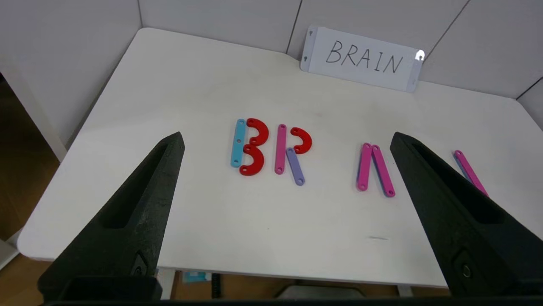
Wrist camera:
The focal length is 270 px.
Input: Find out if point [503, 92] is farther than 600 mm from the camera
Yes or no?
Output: yes
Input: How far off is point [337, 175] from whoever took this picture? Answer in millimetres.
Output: ~558 mm
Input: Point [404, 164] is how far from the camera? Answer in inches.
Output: ~4.5 in
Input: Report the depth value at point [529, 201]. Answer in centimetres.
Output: ~61.9 cm
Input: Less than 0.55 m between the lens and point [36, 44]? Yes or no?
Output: yes
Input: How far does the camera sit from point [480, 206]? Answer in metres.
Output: ~0.082 m
